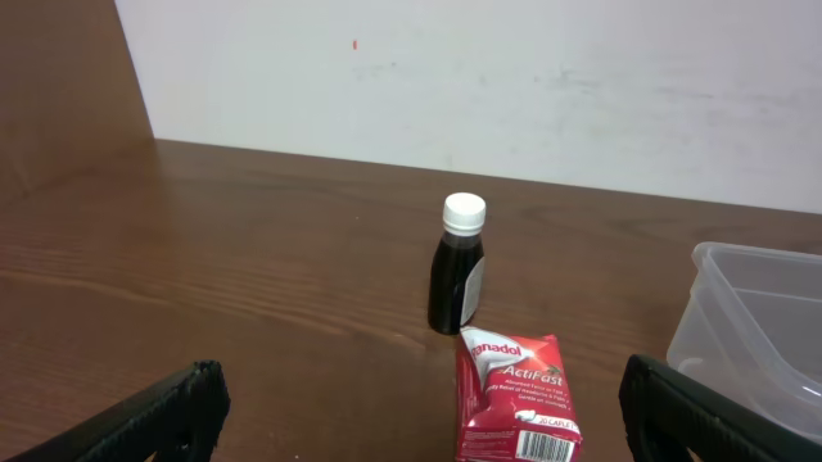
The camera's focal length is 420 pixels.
For the white cap at column 464, row 212 to reach the packet at column 515, row 408, which vertical direction in the image does it need to move?
down
Does the distance from the fingertips to the bottle at column 457, row 265, in a straight line, come to more than 50cm? Answer yes or no.
no
Quick check: if the gripper pushes 5cm straight ahead, do the fingertips stop short of the packet at column 515, row 408? Answer yes or no.
yes
